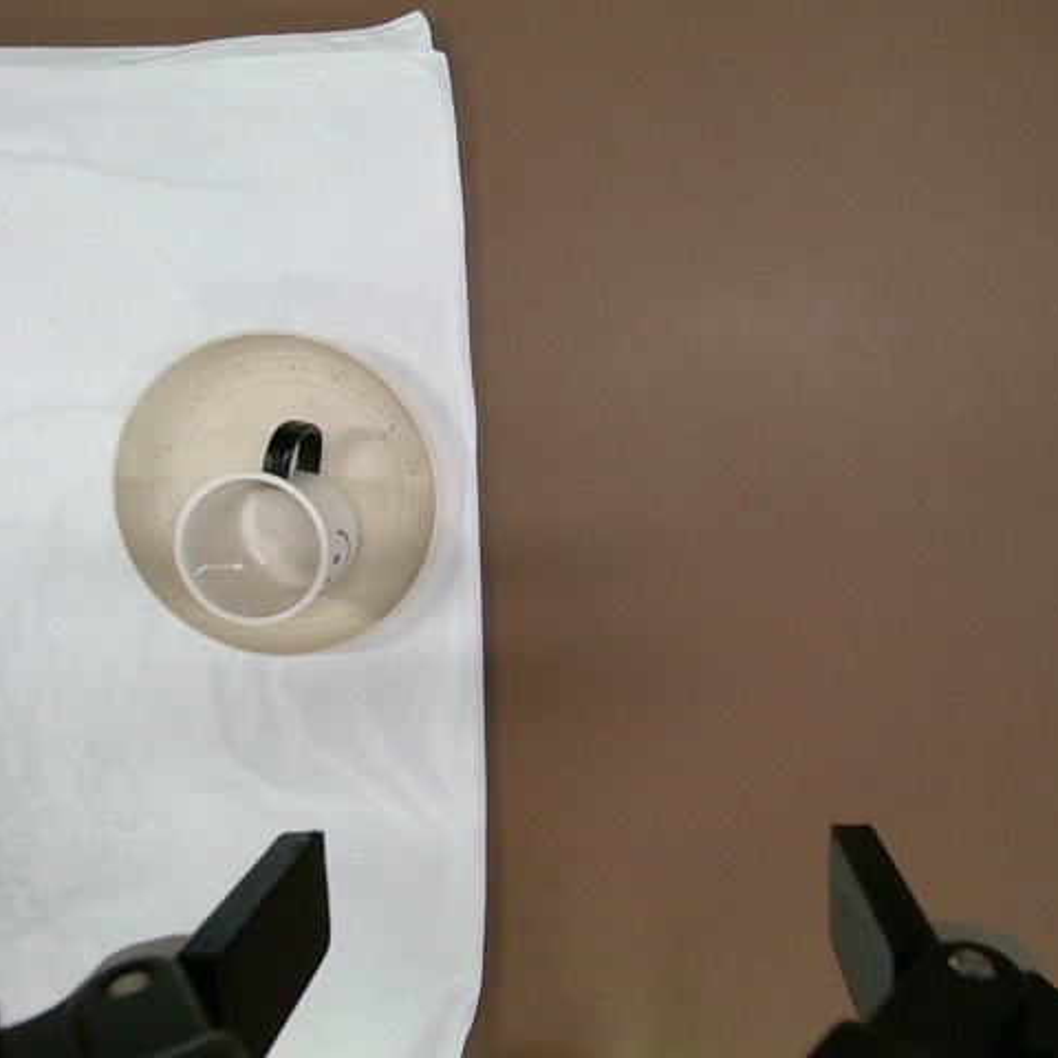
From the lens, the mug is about 61.2 centimeters away.
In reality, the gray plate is 22.8 centimeters wide.
